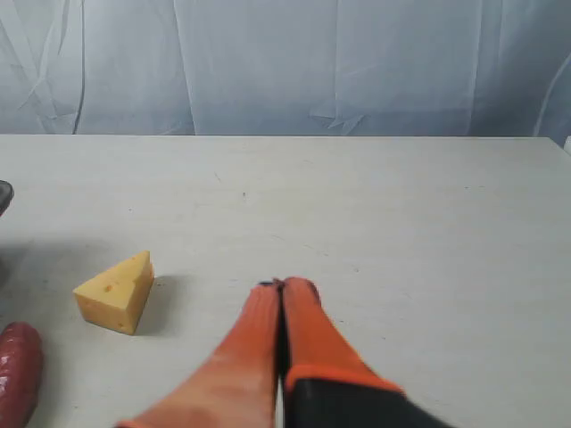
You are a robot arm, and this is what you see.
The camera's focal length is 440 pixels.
If the image gets a direction arrow showing which way the gripper must move to reach the red sausage at (x=17, y=374), does it point right or left?
left
If you cut the picture in two and binned the half with the red sausage at (x=17, y=374), which half, right or left, did you bin?
left
Working up from the photo's lower edge, would the yellow cheese at (x=114, y=292) be met later than the red sausage at (x=17, y=374)?
yes
